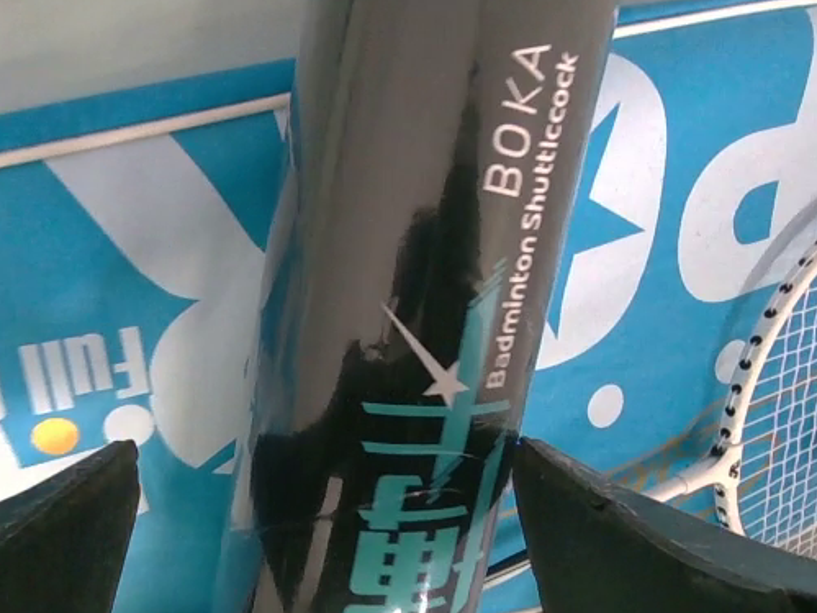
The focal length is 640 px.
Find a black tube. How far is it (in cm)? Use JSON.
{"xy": [444, 100], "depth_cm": 11.4}
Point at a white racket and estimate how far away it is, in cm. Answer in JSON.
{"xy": [775, 469], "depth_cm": 28.3}
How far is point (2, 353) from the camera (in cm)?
15.8
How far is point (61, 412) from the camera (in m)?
0.17
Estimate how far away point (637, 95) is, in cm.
20.2
